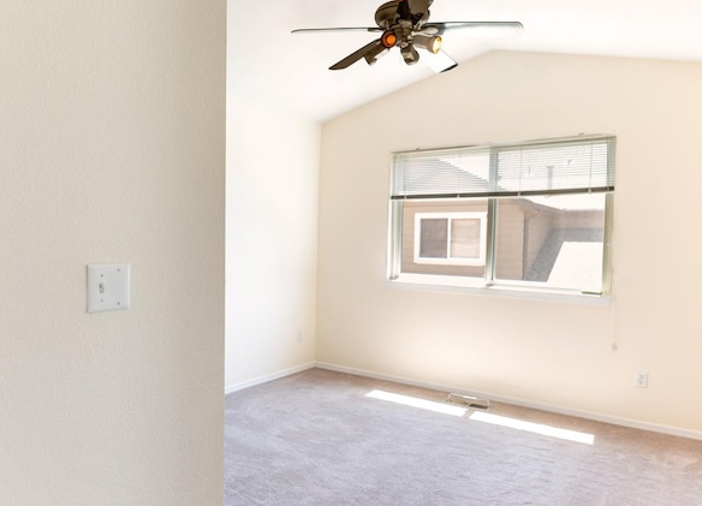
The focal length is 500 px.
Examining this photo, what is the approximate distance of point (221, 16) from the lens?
47.1 inches

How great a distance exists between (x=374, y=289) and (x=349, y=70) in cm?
196

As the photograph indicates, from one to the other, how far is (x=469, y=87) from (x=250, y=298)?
2.57m

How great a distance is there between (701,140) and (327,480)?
319 centimetres

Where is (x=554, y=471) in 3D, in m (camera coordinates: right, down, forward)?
(1.14, 1.22, 2.84)

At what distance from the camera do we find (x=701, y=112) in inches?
132

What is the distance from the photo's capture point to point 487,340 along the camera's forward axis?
4149 mm

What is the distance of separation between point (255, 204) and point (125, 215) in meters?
3.34

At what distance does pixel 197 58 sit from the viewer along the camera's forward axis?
1156 mm

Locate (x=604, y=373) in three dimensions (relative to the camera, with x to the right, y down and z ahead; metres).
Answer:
(1.84, 0.87, 3.69)

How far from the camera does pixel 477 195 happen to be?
4254 mm

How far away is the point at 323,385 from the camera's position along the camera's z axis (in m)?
4.42

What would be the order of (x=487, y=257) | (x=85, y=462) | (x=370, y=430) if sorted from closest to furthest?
(x=85, y=462)
(x=370, y=430)
(x=487, y=257)

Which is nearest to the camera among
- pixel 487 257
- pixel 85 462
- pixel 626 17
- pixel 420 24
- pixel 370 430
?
pixel 85 462

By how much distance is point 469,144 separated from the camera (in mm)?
4218

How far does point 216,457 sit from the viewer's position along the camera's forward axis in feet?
4.08

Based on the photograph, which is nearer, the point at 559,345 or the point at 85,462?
the point at 85,462

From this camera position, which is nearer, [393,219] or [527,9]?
[527,9]

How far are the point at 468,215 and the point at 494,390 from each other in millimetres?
1466

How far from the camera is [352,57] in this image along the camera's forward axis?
2647mm

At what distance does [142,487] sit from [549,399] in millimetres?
3476

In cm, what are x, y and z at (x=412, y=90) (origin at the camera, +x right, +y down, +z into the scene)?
(55, -144, 447)

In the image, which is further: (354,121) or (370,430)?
(354,121)
